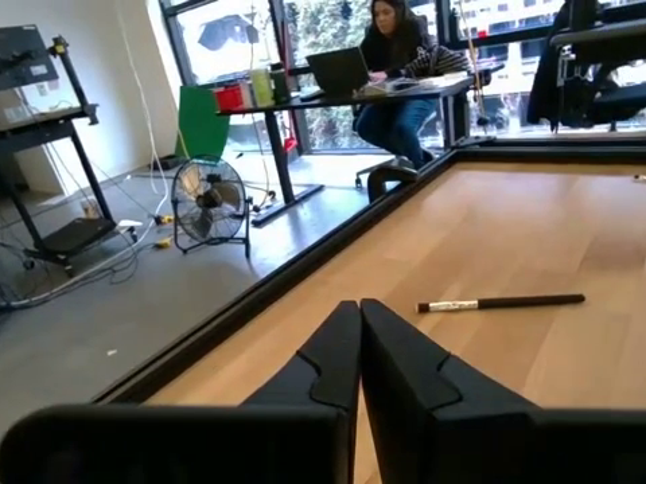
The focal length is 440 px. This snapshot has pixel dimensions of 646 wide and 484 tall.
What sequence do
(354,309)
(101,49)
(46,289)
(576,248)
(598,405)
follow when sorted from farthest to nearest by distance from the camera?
(101,49)
(46,289)
(576,248)
(598,405)
(354,309)

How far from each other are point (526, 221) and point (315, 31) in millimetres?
3606

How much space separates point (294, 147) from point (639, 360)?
4092mm

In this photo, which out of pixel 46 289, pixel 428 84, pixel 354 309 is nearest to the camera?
pixel 354 309

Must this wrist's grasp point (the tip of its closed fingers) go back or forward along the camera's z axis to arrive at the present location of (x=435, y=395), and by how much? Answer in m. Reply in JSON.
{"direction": "back", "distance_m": 0.049}

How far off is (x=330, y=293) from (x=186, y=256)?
8.502 ft

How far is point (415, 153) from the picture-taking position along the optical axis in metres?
2.927

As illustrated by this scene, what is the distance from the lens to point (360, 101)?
225.9 centimetres

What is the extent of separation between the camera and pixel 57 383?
184.2cm

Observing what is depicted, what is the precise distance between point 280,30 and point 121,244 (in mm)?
2240

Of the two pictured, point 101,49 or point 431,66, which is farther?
point 101,49

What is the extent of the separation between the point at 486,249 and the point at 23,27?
3.253 m

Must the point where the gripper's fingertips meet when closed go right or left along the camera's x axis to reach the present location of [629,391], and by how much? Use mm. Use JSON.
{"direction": "right", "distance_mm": 185}

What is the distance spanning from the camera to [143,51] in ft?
14.847

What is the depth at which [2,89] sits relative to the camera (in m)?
2.629

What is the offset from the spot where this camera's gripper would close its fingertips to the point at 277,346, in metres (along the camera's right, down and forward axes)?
(-0.048, 0.072, 0.273)

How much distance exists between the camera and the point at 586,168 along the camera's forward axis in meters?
0.642

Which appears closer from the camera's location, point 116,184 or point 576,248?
point 576,248

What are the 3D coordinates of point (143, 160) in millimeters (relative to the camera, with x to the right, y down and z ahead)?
(-1956, -884, 4694)

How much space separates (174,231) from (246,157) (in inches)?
53.35

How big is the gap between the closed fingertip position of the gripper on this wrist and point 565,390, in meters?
0.244

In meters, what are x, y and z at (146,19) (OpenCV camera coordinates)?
(-1.847, -2.320, 4.493)

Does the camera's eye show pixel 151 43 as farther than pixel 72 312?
Yes

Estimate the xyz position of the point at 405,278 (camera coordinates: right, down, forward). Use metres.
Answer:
(0.084, 0.038, 0.449)

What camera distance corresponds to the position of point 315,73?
258.1 cm

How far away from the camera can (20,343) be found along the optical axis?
2212mm

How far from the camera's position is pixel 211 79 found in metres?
4.607
